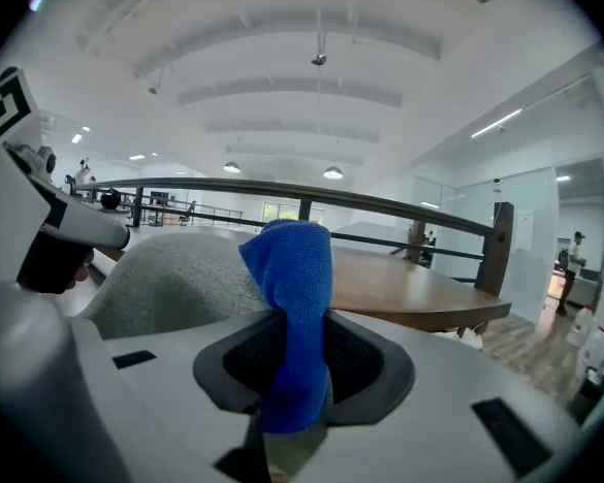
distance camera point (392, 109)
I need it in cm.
The camera is 248cm from point (392, 109).
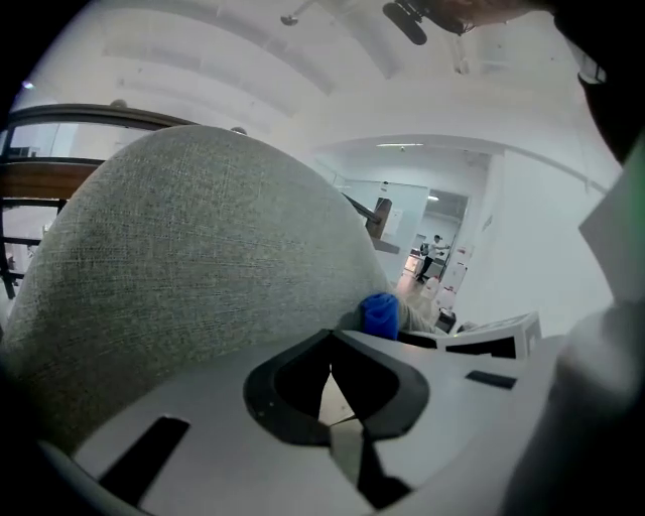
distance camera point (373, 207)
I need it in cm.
The camera is 381cm from point (373, 207).
